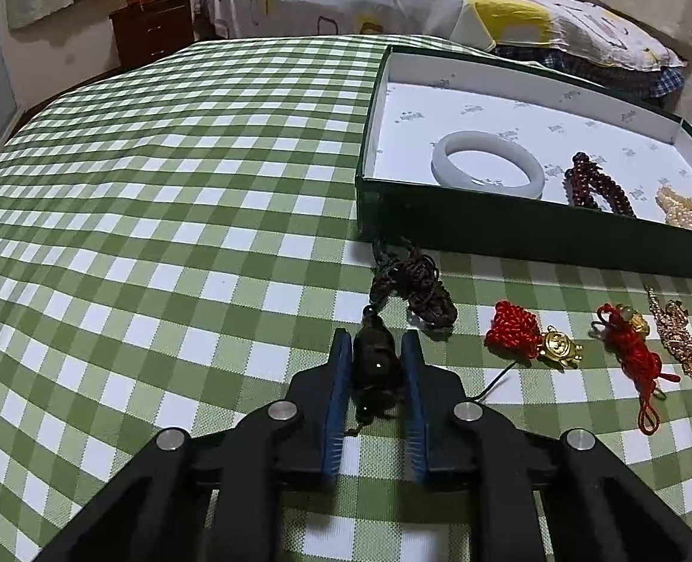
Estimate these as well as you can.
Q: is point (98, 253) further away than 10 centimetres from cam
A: yes
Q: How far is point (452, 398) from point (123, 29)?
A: approximately 215.3 centimetres
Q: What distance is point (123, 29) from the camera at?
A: approximately 129.9 centimetres
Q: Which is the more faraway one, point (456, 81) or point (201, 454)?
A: point (456, 81)
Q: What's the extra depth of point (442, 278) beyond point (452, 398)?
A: approximately 6.9 centimetres
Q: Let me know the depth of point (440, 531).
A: approximately 9.1 centimetres
